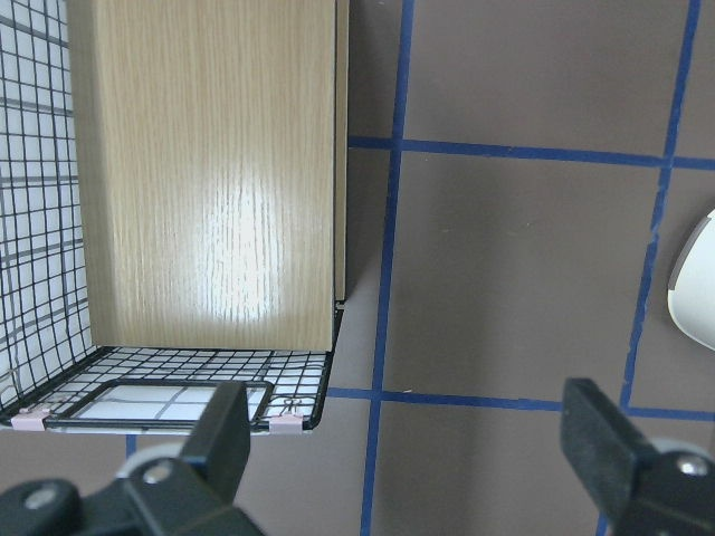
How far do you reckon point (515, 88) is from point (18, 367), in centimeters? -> about 46.0 centimeters
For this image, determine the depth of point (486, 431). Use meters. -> about 0.497 meters
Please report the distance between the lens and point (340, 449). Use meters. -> about 0.499 meters
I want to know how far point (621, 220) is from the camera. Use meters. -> about 0.472 meters
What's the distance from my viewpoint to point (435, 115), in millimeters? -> about 463 millimeters
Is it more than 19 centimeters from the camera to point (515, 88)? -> yep
